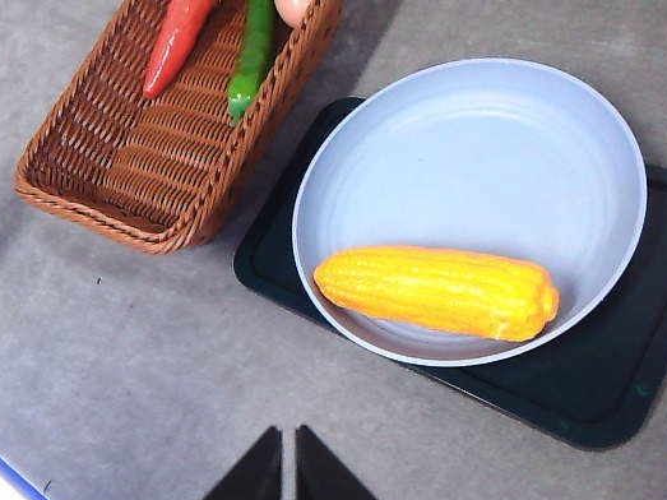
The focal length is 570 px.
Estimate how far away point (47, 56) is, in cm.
60.2
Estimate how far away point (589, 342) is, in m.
0.303
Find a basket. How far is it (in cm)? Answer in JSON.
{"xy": [172, 154], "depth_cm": 46.2}
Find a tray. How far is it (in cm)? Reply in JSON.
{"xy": [608, 397], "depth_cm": 29.0}
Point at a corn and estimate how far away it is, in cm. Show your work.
Position in the image: (434, 291)
Endpoints: (315, 269), (557, 307)
Size in pixels = √((557 − 315)² + (307 − 269)²) = 245 px
True size ≈ 13.4 cm
Distance = focal length × true size ÷ size in pixels = 570 × 13.4 ÷ 245 = 31.2 cm
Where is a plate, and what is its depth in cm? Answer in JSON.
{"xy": [478, 140], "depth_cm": 36.6}
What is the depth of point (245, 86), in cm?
41.3
